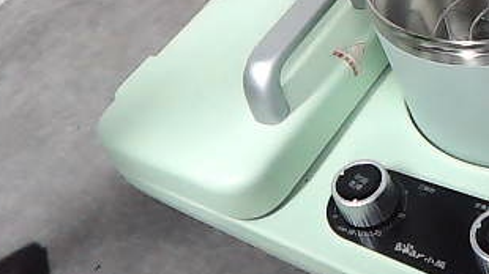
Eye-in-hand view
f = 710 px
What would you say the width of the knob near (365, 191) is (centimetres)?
Maybe 3.2 centimetres.
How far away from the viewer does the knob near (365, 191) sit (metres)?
That's 0.382 metres.
